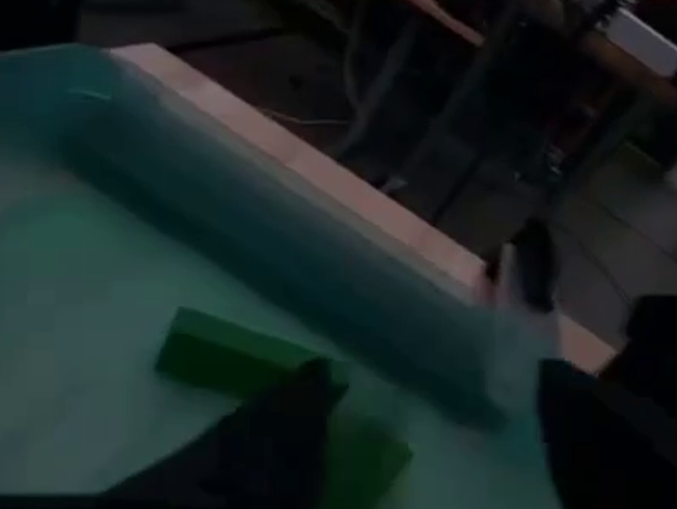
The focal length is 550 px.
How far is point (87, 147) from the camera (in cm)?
25.2
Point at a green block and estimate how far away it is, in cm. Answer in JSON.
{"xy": [216, 354], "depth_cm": 20.8}
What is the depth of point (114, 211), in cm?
24.7
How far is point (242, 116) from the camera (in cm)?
40.8
